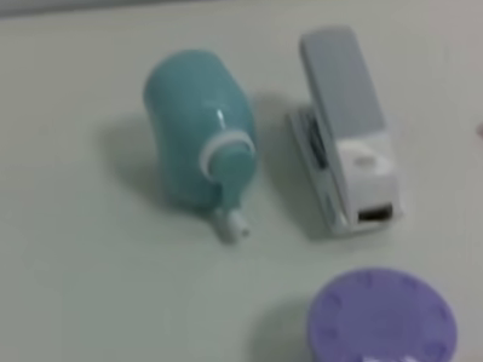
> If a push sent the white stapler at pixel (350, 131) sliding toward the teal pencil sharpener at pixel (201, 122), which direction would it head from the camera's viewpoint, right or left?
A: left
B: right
A
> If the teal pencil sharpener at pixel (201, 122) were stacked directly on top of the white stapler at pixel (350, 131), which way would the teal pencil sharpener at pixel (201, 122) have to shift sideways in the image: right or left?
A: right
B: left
A
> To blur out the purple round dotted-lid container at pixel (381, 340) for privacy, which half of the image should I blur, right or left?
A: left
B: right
B
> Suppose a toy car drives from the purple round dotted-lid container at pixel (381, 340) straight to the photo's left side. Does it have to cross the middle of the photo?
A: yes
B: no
A
